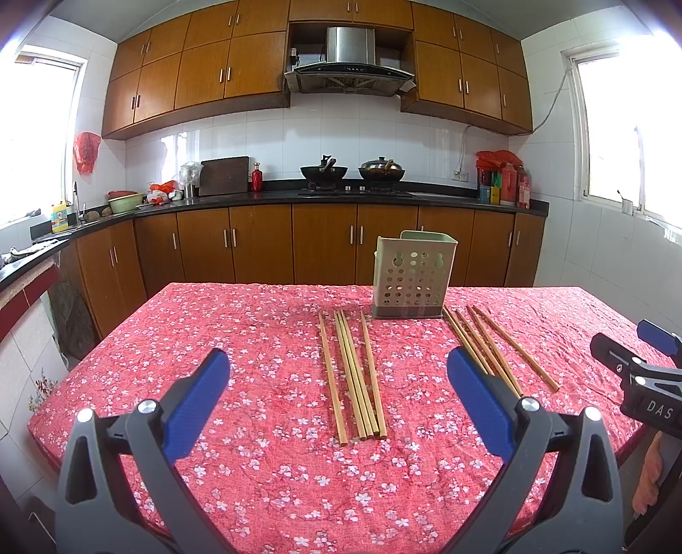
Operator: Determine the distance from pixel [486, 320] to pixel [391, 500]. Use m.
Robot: ~0.379 metres
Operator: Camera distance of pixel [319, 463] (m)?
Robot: ~0.191 metres
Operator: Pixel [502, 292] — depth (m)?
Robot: ~0.556 metres
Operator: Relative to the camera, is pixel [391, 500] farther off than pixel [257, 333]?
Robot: no
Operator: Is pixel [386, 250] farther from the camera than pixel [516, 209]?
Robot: no
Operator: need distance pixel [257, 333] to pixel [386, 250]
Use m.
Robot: ~0.238 metres
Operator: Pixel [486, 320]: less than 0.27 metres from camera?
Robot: no
